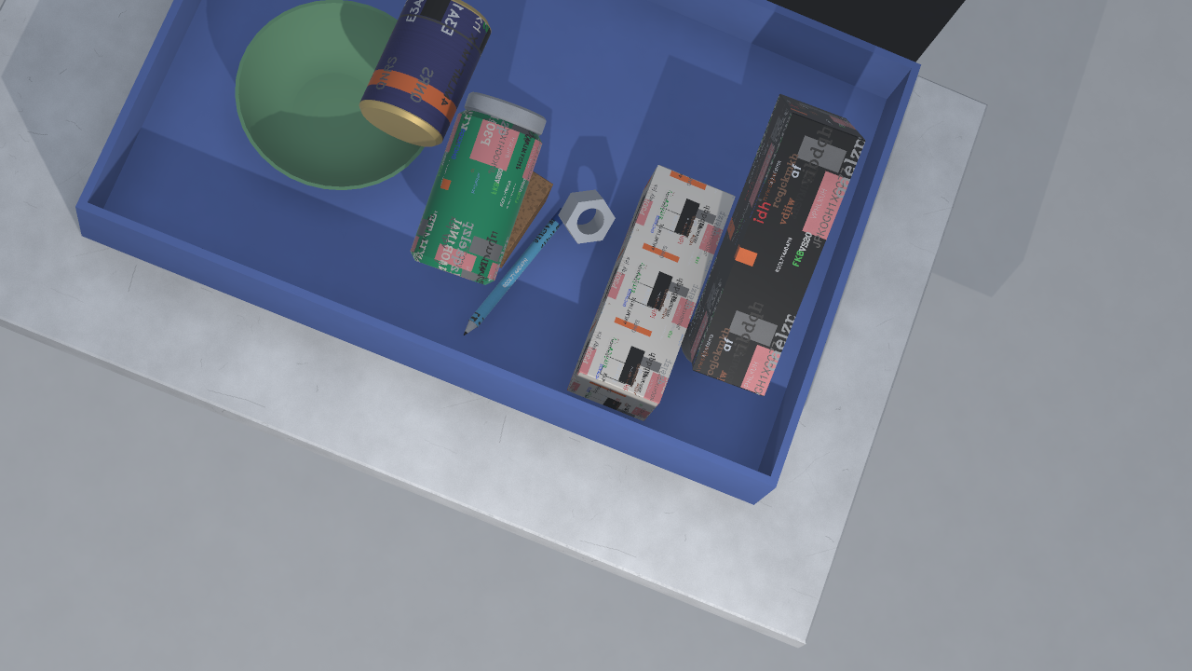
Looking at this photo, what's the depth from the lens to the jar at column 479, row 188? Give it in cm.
It's 167cm away.
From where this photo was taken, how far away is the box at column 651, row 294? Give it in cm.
About 173cm from the camera.
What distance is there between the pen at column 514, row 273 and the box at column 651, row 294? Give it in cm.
About 12cm.
